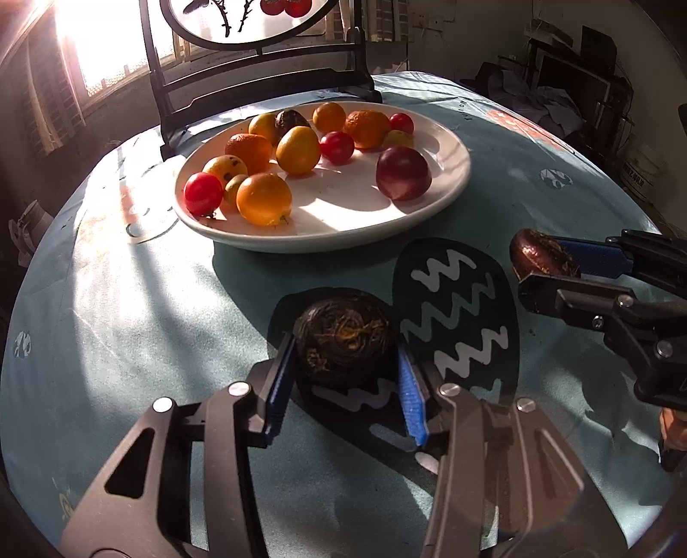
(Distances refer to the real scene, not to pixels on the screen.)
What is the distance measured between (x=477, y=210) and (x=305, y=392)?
0.592 feet

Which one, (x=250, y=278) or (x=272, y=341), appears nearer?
(x=272, y=341)

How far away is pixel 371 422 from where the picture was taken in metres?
0.103

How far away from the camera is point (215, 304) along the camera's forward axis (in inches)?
5.56

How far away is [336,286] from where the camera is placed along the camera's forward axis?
0.148 m

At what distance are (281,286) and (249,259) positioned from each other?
0.105 ft

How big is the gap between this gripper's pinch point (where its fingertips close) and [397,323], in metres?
0.030

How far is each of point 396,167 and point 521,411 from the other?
0.151 m

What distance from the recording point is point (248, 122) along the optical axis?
260 mm

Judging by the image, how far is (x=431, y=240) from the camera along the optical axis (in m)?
0.167

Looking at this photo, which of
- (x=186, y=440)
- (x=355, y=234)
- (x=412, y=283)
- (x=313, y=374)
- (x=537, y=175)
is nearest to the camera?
(x=186, y=440)

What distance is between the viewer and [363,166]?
220 millimetres

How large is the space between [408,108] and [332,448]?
428 millimetres

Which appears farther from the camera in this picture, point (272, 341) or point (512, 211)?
point (512, 211)

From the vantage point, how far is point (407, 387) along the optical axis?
0.292 ft

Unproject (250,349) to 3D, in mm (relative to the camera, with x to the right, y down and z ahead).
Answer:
(-48, 39, 126)

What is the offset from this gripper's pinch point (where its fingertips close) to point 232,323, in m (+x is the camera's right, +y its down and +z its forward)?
(-0.061, -0.007, 0.004)

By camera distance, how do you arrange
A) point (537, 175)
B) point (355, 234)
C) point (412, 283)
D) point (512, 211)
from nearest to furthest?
point (355, 234) → point (412, 283) → point (512, 211) → point (537, 175)

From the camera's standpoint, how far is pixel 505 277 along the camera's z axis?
0.482ft

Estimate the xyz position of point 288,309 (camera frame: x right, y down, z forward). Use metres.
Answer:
(-0.030, 0.020, 0.140)

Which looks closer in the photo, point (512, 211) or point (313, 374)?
point (313, 374)

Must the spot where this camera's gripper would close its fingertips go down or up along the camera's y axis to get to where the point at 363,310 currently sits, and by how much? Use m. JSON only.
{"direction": "up", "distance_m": 0.018}

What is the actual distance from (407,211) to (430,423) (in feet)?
0.452

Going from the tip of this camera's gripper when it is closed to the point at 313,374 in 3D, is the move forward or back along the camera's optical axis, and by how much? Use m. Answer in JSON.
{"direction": "back", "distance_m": 0.026}

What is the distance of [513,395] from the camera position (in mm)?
103

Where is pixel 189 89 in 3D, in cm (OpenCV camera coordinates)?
(-56.2, -66.6, 66.3)

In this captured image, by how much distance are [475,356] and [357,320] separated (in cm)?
6.7
